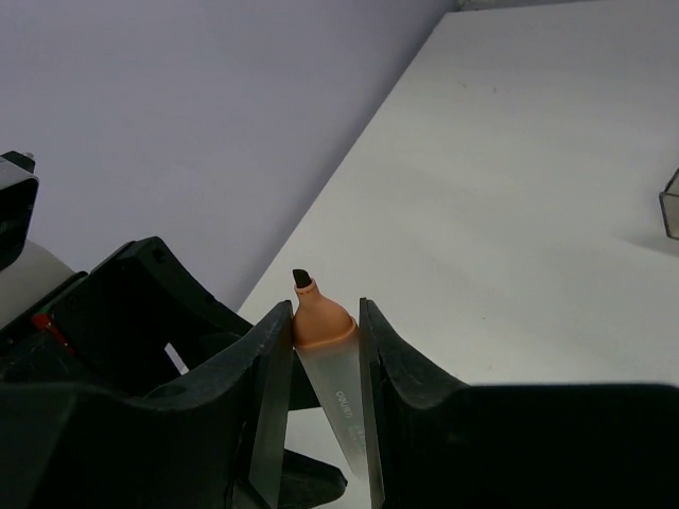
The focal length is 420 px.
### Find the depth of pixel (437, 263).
Close to 17.6 inches.

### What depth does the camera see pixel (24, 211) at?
About 5.8 inches from the camera.

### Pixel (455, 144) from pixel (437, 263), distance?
Somewhere around 6.3 inches.

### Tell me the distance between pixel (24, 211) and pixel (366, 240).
16.1 inches

